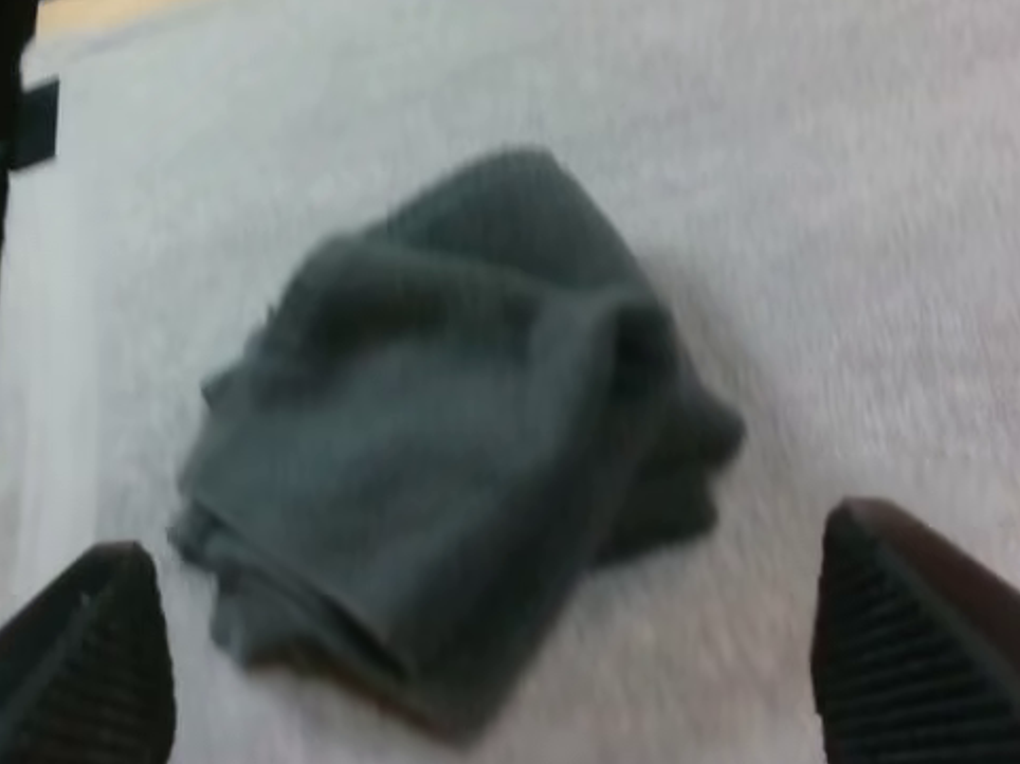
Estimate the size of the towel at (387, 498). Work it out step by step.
Actual size ≈ 18.7 cm
Edge pixels: (220, 648), (642, 272)
Size in the image = sqrt((642 - 220)^2 + (648 - 272)^2) = 565 px
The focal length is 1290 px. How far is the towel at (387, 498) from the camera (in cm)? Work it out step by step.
Depth = focal length * actual size / size in the image = 1290 * 18.7 / 565 = 42.7 cm
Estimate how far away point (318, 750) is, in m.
0.40
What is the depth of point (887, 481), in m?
0.40
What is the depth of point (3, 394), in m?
0.53
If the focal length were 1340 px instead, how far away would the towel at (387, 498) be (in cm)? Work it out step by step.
Depth = focal length * actual size / size in the image = 1340 * 18.7 / 565 = 44.4 cm
